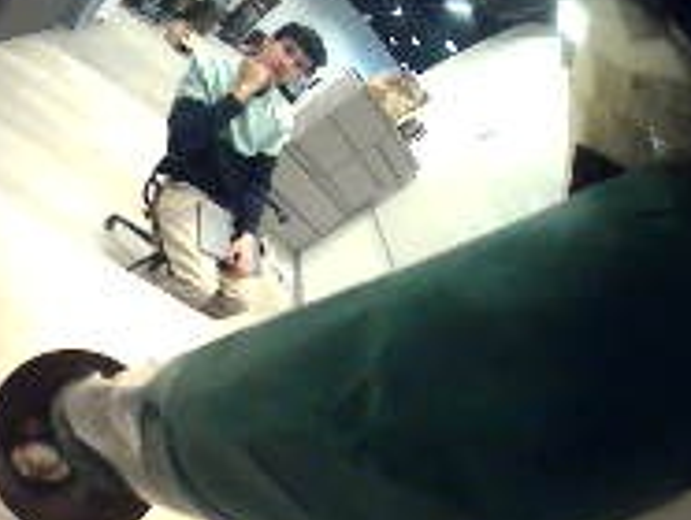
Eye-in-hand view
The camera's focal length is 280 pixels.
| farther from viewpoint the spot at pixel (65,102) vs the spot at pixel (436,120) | the spot at pixel (436,120) |
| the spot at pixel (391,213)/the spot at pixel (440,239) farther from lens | the spot at pixel (391,213) |
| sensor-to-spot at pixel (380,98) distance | 6.4 ft |
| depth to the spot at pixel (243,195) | 3.4 ft |
